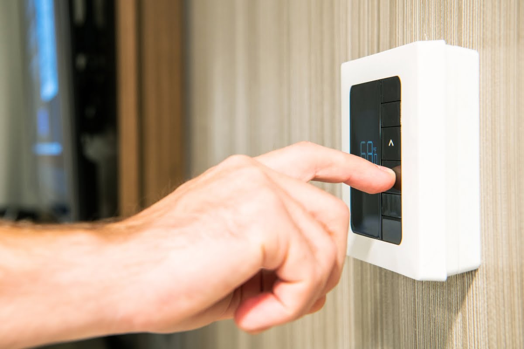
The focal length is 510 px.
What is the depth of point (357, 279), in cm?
32.8
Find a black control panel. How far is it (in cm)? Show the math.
Position in the image: (379, 152)
Edges: (374, 81), (380, 239)
Size in the image = √((380 − 374)² + (239 − 81)²) = 158 px
Actual size ≈ 8.8 cm
Depth = focal length × actual size ÷ size in the image = 510 × 8.8 ÷ 158 = 28.4 cm
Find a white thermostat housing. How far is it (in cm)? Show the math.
Position in the image: (422, 155)
Edges: (409, 44), (422, 278)
Size in the image = √((422 − 409)² + (278 − 44)²) = 234 px
Actual size ≈ 11.6 cm
Depth = focal length × actual size ÷ size in the image = 510 × 11.6 ÷ 234 = 25.3 cm
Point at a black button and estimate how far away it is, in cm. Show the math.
Position in the image: (391, 143)
Edges: (391, 127), (391, 159)
Size in the image = 159 − 127 = 32 px
Actual size ≈ 1.7 cm
Depth = focal length × actual size ÷ size in the image = 510 × 1.7 ÷ 32 = 27.1 cm
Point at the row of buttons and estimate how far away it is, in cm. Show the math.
Position in the image: (391, 158)
Edges: (390, 78), (393, 243)
Size in the image = √((393 − 390)² + (243 − 78)²) = 165 px
Actual size ≈ 8.7 cm
Depth = focal length × actual size ÷ size in the image = 510 × 8.7 ÷ 165 = 26.9 cm
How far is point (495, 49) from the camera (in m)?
0.244
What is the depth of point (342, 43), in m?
0.333
